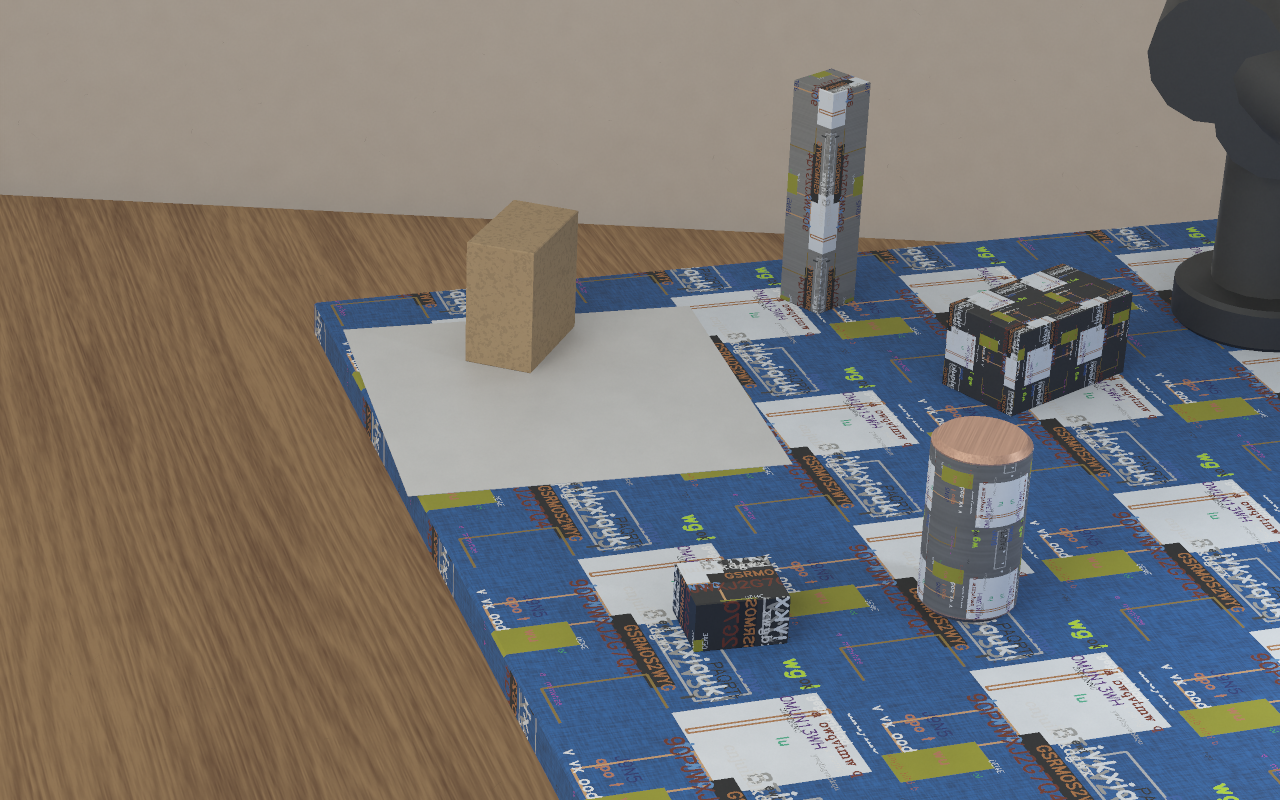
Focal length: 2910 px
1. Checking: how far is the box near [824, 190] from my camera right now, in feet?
7.5ft
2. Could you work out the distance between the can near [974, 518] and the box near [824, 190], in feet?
1.6ft
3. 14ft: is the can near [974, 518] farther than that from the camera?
Nope
